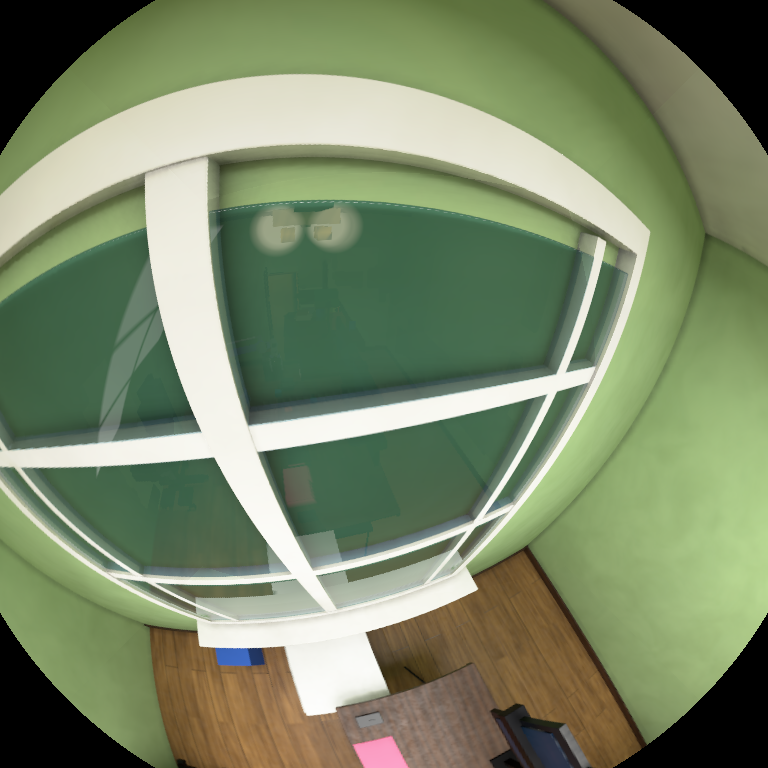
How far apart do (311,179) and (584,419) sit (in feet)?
2.683

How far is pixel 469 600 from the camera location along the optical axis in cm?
158.2

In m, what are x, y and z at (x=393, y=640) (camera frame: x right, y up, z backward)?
(0.069, -1.853, -1.319)

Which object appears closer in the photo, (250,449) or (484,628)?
(250,449)

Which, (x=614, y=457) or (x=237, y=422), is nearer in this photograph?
(x=237, y=422)

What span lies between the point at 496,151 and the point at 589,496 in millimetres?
1999

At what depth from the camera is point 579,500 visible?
1417 millimetres

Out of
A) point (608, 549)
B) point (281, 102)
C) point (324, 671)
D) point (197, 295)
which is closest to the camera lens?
point (281, 102)

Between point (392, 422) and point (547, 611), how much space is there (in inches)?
100.87

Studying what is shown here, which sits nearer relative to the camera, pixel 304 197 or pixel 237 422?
pixel 304 197

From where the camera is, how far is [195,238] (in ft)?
0.435

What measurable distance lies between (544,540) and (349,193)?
252.5cm

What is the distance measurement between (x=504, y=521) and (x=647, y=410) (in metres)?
1.100

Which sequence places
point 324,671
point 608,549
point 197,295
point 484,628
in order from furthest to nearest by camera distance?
point 484,628 > point 608,549 > point 324,671 > point 197,295

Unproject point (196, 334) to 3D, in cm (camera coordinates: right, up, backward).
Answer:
(-14.4, 3.8, -17.0)

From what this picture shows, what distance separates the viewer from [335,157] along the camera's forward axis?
0.158m

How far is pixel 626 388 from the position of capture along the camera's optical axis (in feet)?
2.193

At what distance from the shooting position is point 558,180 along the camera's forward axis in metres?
0.177

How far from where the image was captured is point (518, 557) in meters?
1.872

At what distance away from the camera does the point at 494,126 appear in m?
0.136

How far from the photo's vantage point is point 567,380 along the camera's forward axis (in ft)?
1.278

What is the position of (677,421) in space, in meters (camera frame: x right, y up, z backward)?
(1.493, -0.191, -0.770)

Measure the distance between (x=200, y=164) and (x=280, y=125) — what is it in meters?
0.058
